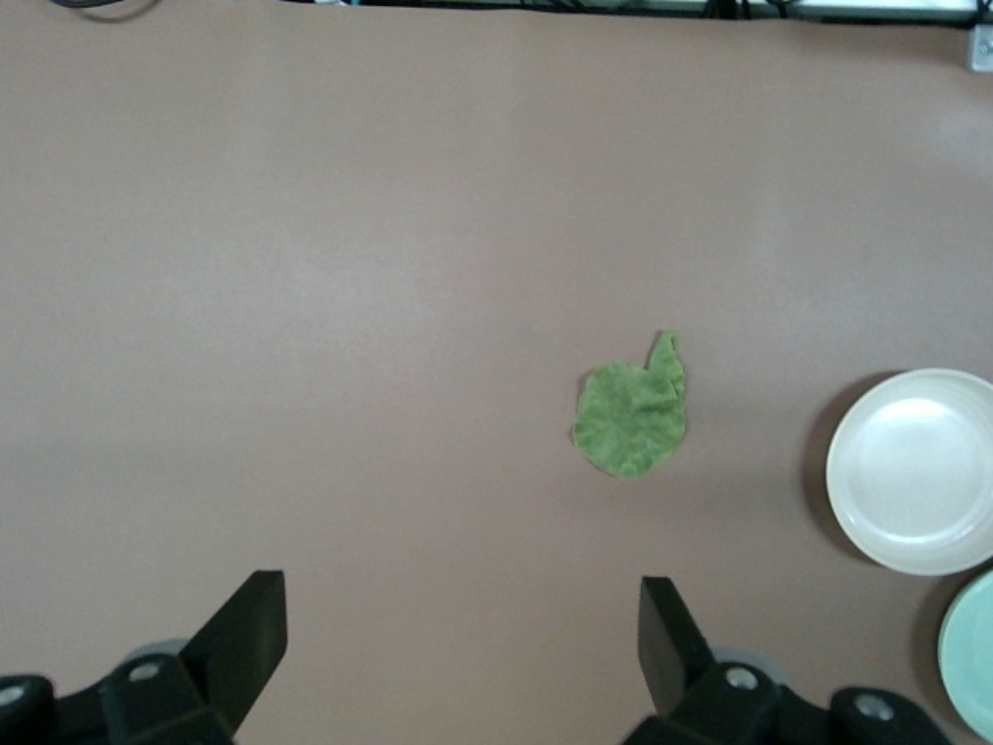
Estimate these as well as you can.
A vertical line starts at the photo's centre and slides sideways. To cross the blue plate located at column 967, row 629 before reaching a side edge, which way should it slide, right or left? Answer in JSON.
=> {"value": "right"}
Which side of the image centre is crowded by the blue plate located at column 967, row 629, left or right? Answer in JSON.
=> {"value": "right"}
